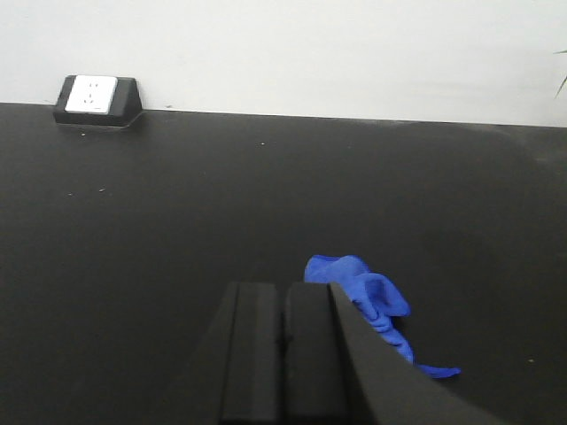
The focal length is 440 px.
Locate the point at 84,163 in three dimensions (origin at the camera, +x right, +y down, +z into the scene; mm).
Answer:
(-337, -59, 749)

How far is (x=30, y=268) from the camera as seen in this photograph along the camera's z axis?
1.774 ft

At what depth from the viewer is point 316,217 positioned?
620 millimetres

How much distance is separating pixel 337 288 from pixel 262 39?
775 mm

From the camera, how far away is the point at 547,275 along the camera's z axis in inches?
20.77

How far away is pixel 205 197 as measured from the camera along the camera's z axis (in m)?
0.661

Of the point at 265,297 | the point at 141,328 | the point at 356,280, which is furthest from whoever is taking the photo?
the point at 141,328

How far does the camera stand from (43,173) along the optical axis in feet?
2.373

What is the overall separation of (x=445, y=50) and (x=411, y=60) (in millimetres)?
59

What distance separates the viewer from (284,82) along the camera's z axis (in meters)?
0.861

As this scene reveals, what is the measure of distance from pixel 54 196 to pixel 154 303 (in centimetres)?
29.6

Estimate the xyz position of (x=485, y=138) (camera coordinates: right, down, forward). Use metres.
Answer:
(0.373, -0.111, 0.816)

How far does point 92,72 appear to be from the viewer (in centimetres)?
90.0

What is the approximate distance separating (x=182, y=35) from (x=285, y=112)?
24.4cm

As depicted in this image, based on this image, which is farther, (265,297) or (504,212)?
(504,212)

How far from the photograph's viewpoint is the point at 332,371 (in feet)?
0.288

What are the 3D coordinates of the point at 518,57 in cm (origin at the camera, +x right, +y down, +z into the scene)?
(41.8, -25.1, 78.5)

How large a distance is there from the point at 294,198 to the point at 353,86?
1.028 feet

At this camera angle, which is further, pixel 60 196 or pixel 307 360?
pixel 60 196

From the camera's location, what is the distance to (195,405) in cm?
7.3

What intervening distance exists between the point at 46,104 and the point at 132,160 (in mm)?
354

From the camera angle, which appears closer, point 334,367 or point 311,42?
point 334,367

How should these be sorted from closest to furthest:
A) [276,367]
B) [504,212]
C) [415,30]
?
[276,367]
[504,212]
[415,30]
